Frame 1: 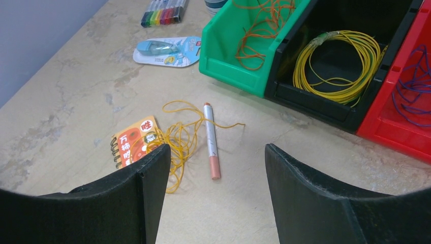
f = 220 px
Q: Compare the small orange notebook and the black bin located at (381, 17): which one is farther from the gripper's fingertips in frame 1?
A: The black bin
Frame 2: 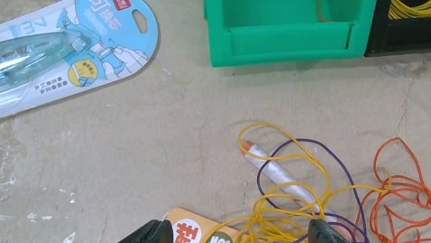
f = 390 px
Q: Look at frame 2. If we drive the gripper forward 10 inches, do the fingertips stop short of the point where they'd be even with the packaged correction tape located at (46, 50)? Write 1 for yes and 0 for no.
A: 0
